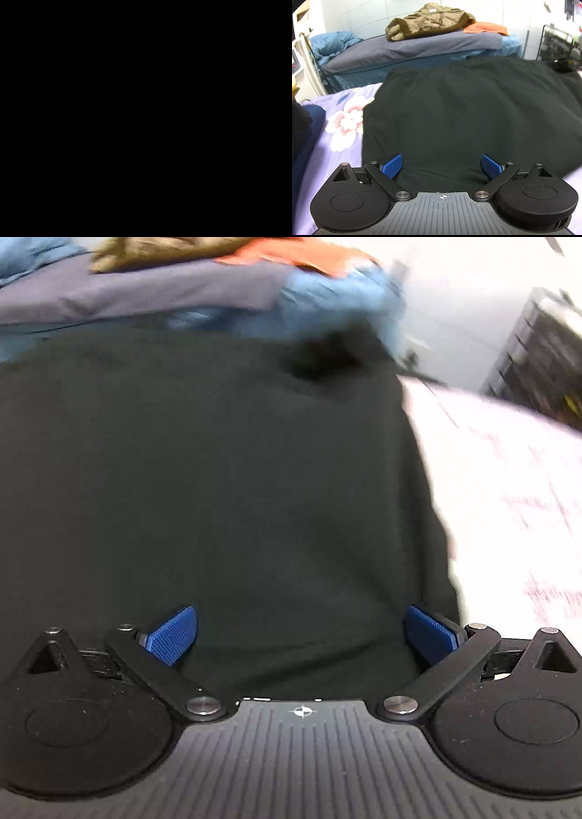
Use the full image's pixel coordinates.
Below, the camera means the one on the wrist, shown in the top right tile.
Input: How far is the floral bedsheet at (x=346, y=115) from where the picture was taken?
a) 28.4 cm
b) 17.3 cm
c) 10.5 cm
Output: a) 28.4 cm
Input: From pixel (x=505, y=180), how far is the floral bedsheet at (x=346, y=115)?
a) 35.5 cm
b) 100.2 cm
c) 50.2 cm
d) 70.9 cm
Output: a) 35.5 cm
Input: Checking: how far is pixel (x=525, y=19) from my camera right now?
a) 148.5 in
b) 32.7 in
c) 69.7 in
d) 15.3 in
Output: b) 32.7 in
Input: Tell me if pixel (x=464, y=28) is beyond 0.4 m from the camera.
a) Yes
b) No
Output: a) Yes
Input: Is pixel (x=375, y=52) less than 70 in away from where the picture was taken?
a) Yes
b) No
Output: a) Yes
